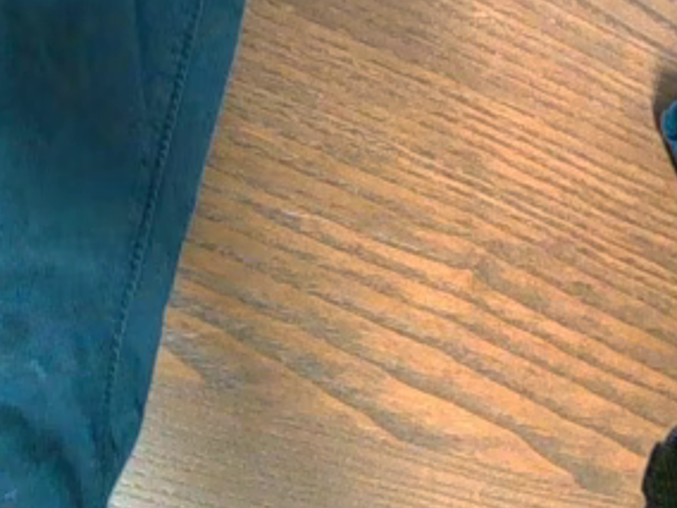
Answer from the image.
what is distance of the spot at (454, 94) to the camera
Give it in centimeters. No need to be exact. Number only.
31
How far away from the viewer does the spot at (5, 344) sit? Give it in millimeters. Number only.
227
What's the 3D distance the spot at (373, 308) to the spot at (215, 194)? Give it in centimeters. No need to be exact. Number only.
7
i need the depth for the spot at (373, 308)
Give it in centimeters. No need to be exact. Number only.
30
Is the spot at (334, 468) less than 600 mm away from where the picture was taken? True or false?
True.
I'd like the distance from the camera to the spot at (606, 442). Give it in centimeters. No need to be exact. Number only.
33
